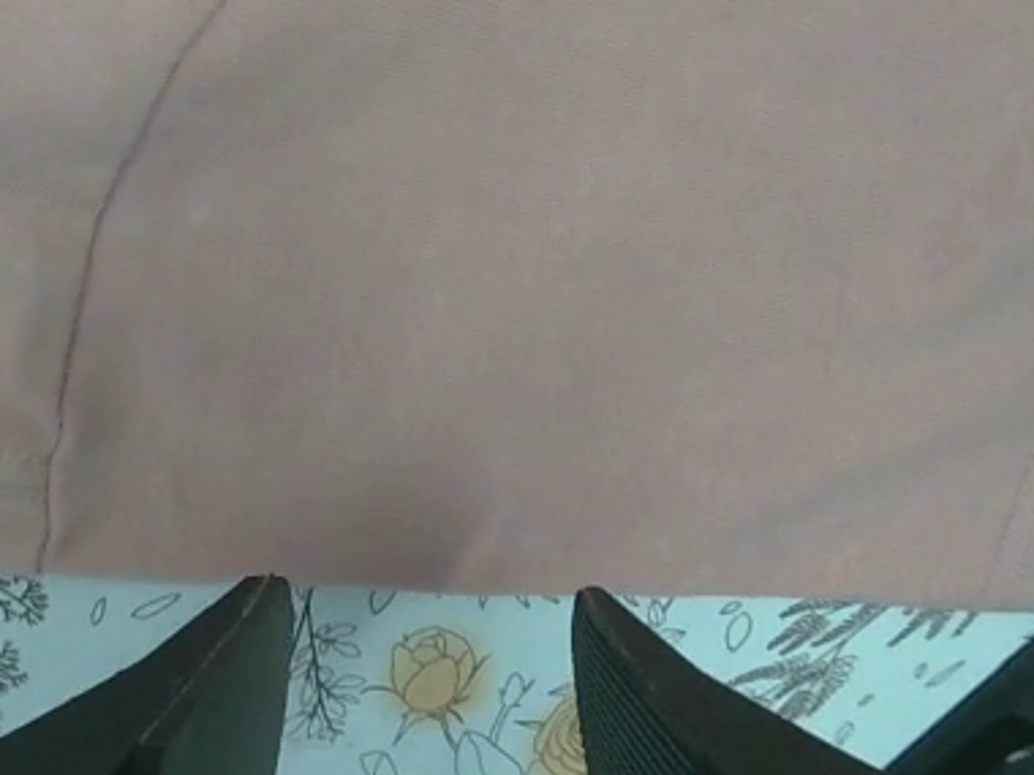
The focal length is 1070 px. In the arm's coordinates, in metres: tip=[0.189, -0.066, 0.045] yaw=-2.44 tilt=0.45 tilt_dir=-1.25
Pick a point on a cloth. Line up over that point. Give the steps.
Cloth: at (439, 199)
Going straight down, the gripper lands at: (389, 490)
Error right in the image ≈ 0.008 m
Error up in the image ≈ 0.048 m
Image right, in the arm's axes = (cos(yaw), sin(yaw)) = (cos(-2.44), sin(-2.44)) = (-0.764, -0.645)
Image up, in the arm's axes = (-sin(yaw), cos(yaw)) = (0.645, -0.764)
Move = error right × image right + error up × image up = 0.008 × (-0.764, -0.645) + 0.048 × (0.645, -0.764) = (0.025, -0.042) m
Target = tip + move = (0.189, -0.066) + (0.025, -0.042) = (0.214, -0.108) m
Length of the move = √(0.025² + (-0.042)²) = 0.049 m
Lined up before moving (within 0.02 m)? 0.049 ≥ 0.02, so no
